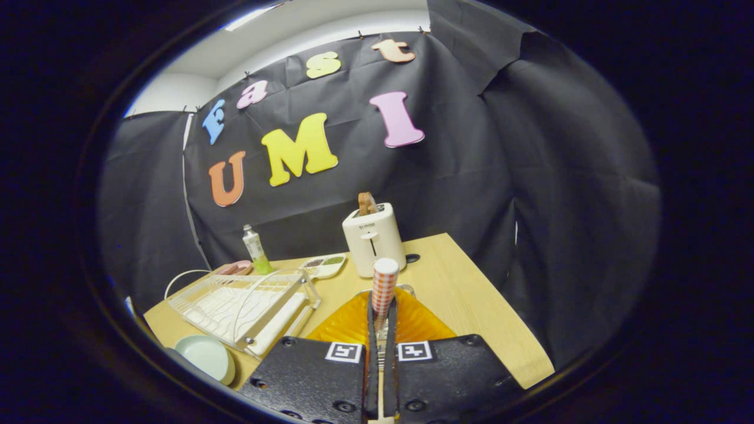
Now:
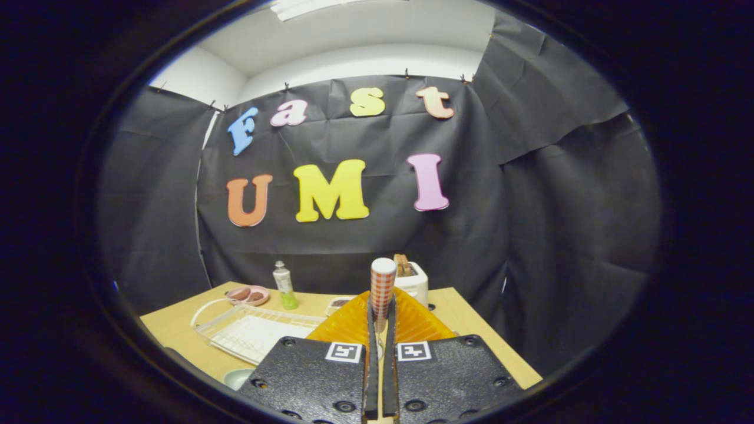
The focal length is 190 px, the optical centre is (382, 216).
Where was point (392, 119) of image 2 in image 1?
[350, 73]
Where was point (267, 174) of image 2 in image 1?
[240, 150]
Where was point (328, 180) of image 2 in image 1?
[294, 139]
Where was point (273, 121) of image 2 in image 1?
[239, 105]
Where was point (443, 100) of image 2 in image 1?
[401, 48]
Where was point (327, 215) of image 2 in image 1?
[298, 173]
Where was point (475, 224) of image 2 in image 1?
[463, 158]
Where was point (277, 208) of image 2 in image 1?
[253, 178]
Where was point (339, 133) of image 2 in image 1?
[299, 96]
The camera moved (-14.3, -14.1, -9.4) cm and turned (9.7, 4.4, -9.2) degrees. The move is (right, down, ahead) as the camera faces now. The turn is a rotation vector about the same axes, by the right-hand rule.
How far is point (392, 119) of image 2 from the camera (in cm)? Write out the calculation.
In image 1: (350, 73)
Lens distortion: too large to triangulate
Depth by eye ≈ 85.9 cm
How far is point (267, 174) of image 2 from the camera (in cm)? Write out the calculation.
In image 1: (240, 150)
Lens distortion: too large to triangulate
Depth by eye ≈ 81.8 cm
